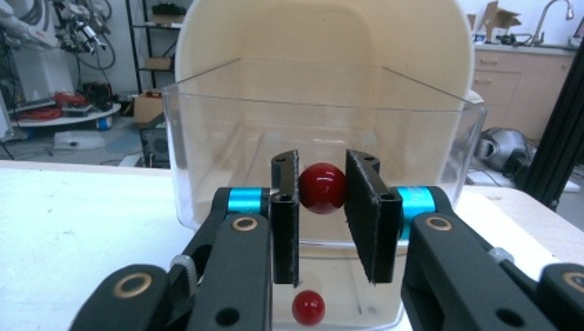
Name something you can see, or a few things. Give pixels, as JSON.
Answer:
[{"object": "clear drawer", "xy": [207, 138]}]

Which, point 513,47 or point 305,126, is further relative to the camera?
point 513,47

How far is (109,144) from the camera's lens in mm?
2064

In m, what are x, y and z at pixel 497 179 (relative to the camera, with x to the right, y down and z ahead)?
(1.328, 0.086, 1.903)

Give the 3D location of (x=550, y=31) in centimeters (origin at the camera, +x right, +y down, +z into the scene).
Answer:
(228.1, -119.1, 261.4)

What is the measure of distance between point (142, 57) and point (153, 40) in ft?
0.578

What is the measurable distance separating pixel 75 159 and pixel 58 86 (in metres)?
0.842

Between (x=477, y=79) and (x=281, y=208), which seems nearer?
(x=281, y=208)

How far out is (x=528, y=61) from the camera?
2.372 metres

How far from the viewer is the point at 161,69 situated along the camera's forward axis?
2547mm

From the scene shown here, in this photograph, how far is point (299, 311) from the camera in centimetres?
13.8

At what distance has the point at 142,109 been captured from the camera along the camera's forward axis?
92.47 inches

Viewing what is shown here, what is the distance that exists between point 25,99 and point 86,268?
8.877ft

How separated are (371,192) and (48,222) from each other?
33.7 cm

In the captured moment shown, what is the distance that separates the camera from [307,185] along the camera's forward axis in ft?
0.328

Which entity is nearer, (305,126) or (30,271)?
(305,126)

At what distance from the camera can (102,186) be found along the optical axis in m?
0.362

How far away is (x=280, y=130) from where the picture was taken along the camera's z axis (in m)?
0.115
